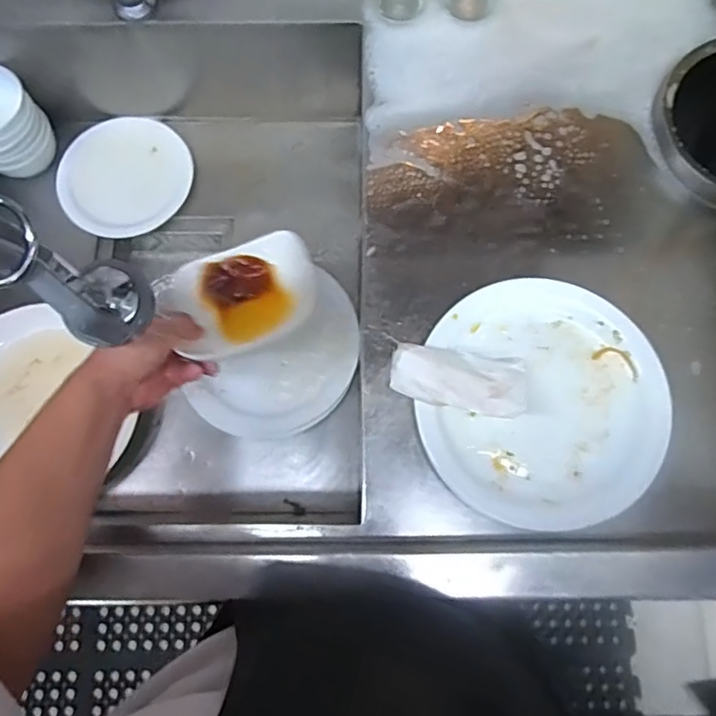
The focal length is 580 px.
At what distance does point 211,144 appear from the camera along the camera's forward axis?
81.6 centimetres

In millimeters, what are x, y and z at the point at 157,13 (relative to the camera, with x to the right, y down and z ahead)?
(-239, -410, 665)

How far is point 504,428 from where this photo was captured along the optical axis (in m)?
0.56

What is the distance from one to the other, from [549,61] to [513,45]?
4.5cm

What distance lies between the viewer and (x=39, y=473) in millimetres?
444

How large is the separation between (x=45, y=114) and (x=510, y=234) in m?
0.65

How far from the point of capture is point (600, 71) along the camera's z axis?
63.0cm

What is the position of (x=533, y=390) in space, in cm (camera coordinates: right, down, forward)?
(17.1, 3.1, 56.3)

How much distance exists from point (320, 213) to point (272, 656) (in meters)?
0.63

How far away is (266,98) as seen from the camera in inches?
34.57

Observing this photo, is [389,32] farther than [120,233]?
No

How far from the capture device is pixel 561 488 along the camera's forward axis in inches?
21.33

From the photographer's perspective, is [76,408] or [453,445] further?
[453,445]

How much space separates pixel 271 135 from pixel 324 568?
23.60 inches

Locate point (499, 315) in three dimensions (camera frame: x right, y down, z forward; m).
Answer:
(0.139, -0.042, 0.566)

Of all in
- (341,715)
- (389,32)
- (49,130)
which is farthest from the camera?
(49,130)

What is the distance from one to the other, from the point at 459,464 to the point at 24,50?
750 mm

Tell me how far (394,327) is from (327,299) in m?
0.19

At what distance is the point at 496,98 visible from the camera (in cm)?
64.5

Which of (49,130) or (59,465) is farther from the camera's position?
(49,130)

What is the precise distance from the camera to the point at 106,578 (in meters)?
0.48

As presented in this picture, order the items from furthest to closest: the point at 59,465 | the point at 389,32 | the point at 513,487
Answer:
the point at 389,32 > the point at 513,487 > the point at 59,465

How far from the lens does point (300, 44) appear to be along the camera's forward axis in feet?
2.41
